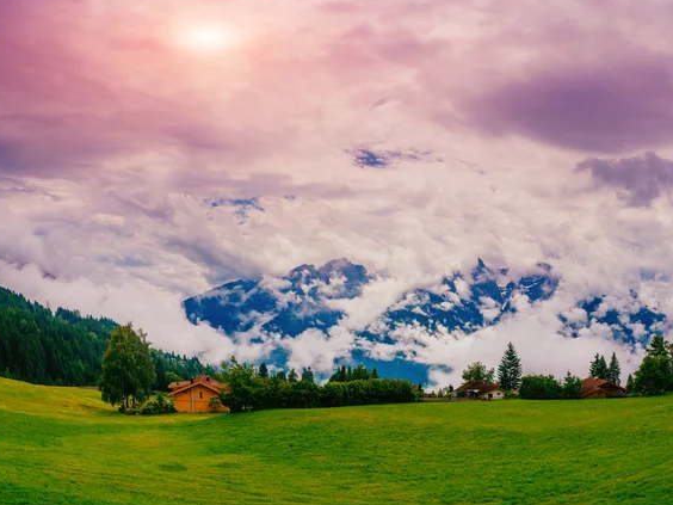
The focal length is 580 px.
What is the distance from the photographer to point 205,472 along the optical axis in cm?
4429

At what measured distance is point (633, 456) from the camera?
134ft

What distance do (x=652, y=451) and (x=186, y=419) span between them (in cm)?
5774

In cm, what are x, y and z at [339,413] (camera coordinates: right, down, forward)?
(41, 2161, 7829)

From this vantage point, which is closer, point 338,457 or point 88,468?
point 88,468

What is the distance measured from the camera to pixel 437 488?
3929 centimetres

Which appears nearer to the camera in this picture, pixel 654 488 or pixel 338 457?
pixel 654 488

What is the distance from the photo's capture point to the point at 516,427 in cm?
6313

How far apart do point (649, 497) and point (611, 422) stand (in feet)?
111

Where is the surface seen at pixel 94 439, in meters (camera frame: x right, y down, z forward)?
(-22.70, 17.63, 55.29)

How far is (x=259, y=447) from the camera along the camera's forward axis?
190ft

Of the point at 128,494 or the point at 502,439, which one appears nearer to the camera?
the point at 128,494

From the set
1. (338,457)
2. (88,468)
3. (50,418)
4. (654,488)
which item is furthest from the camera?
(50,418)

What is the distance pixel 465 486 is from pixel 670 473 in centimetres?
1238

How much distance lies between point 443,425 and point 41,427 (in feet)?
137

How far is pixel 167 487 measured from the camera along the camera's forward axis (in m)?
37.1

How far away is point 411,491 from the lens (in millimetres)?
39319

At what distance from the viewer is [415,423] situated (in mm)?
68466

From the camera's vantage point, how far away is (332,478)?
4456 centimetres

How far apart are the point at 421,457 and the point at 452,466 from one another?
4.53m

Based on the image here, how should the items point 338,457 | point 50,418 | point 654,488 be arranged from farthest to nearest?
point 50,418, point 338,457, point 654,488

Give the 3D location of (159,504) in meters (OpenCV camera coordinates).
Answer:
(-9.81, 13.96, 32.55)

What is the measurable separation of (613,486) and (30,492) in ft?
104
